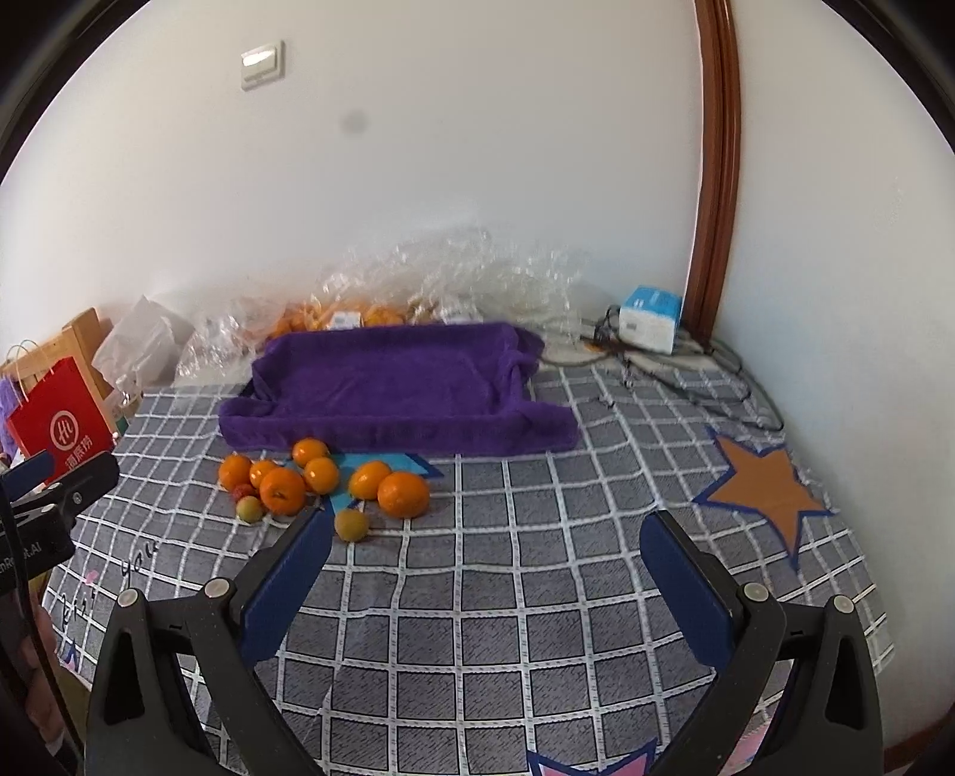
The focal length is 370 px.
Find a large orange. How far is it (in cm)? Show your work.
Location: (403, 494)
Endpoints: (377, 495), (429, 495)
Span in pixels = 429 - 377 = 52 px
True span ≈ 4.1 cm
Depth = focal length × true span / span in pixels = 370 × 4.1 / 52 = 29.2 cm
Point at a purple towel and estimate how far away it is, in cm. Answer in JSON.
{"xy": [382, 389], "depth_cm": 42.5}
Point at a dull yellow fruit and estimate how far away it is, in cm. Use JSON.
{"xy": [350, 521], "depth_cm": 26.0}
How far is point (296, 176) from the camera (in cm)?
48.2
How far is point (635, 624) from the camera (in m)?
0.20
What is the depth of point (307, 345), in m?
0.48
